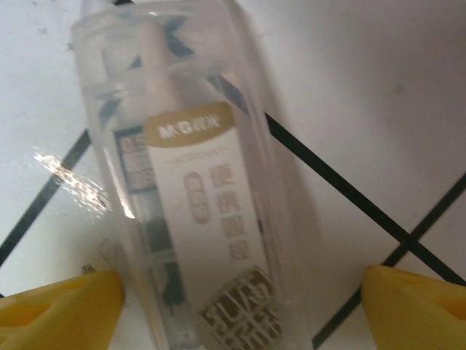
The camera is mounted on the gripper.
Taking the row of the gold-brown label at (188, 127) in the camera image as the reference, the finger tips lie below it.
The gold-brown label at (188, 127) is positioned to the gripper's left.
